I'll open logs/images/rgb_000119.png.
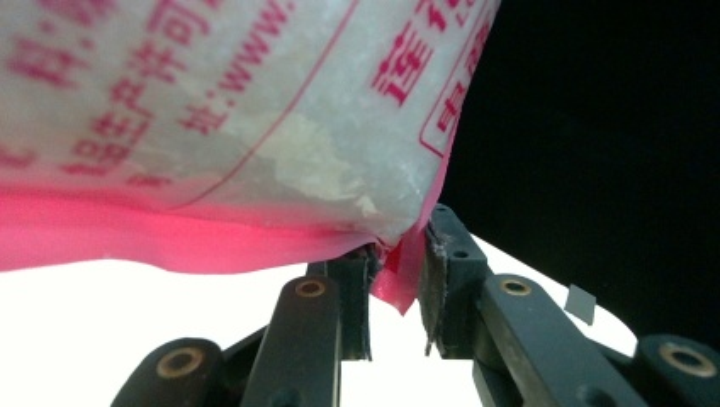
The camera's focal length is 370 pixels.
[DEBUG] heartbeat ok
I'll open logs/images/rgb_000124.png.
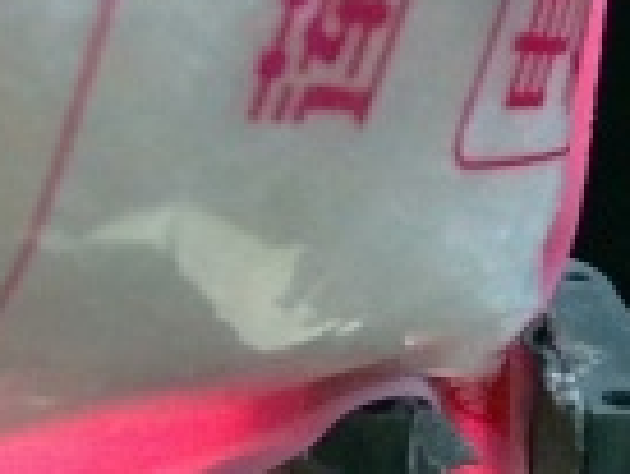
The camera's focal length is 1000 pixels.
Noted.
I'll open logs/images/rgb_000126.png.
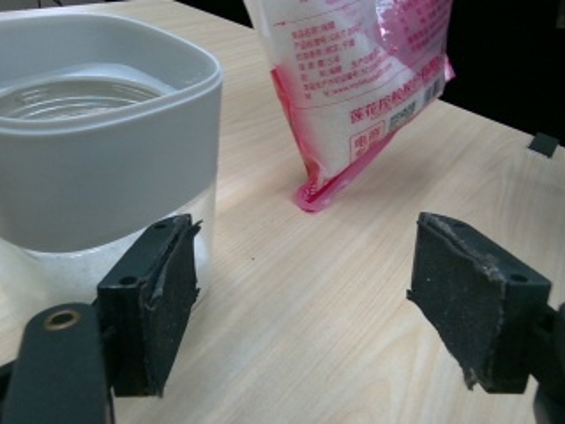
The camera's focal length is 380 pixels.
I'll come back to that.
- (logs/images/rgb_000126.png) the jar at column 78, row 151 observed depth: 8.3 centimeters
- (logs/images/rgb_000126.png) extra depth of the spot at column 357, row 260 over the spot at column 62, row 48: 7.9 centimeters
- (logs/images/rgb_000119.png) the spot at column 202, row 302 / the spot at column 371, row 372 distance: 8.7 centimeters
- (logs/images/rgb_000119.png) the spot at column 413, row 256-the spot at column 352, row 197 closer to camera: The spot at column 352, row 197
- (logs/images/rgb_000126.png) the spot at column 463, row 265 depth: 8.1 centimeters
